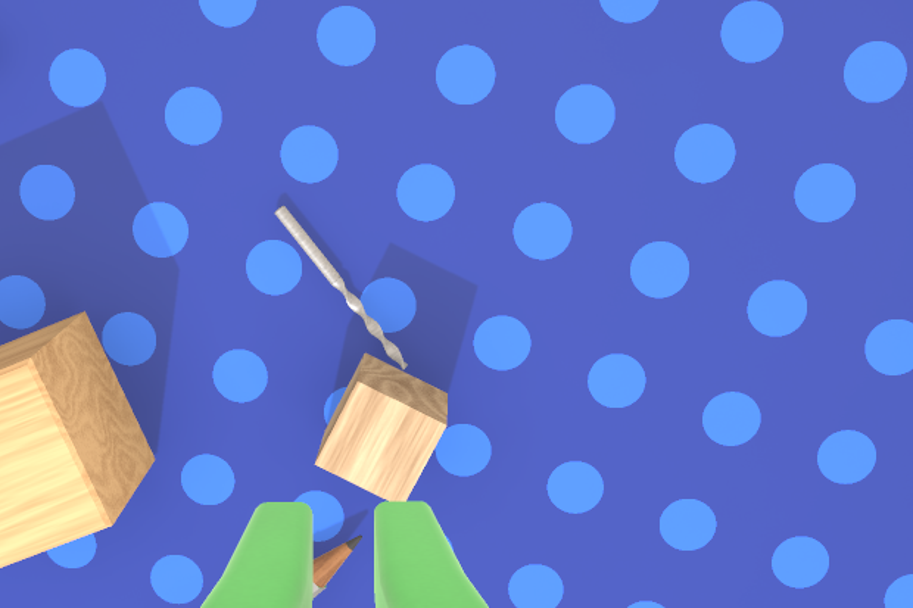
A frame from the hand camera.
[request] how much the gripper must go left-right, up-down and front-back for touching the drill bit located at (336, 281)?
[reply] left: 2 millimeters, up: 10 millimeters and forward: 228 millimeters
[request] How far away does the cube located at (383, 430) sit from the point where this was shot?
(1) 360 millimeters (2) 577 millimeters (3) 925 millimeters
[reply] 1
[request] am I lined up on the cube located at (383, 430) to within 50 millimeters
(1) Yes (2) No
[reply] 1
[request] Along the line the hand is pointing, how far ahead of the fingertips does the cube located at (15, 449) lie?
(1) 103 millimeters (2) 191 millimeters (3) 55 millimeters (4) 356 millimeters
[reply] 2
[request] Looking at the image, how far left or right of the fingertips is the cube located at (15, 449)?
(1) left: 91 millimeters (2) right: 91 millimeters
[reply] 1
